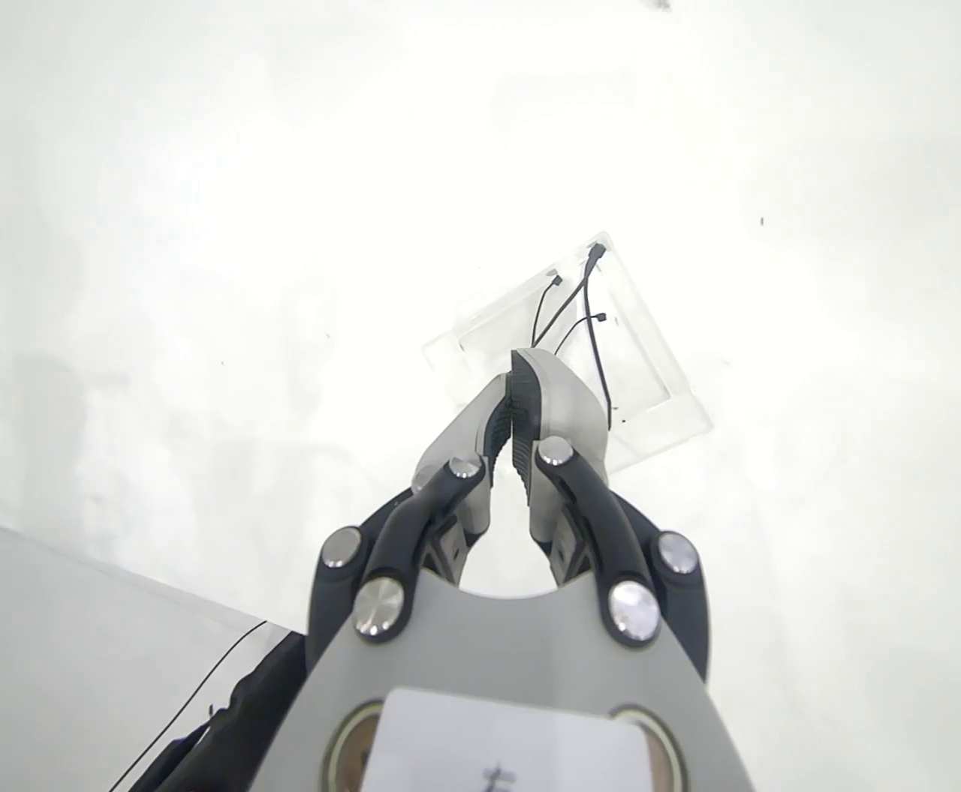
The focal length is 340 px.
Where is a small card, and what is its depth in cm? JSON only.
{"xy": [435, 741], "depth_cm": 4.5}
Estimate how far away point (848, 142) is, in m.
0.145
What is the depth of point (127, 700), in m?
1.318
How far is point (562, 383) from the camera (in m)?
0.105
